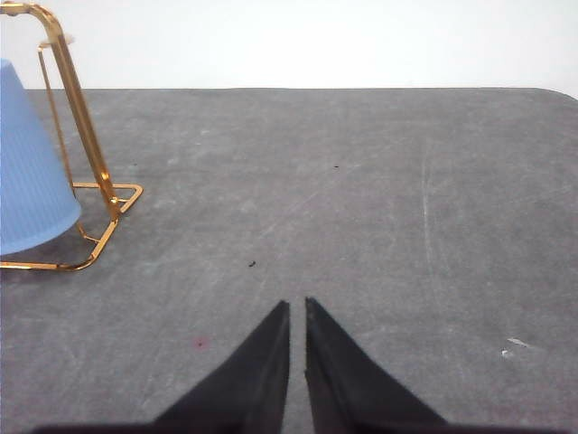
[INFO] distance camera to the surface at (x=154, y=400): 0.22 meters
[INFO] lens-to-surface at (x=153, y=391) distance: 0.23 meters
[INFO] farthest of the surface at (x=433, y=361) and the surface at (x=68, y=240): the surface at (x=68, y=240)
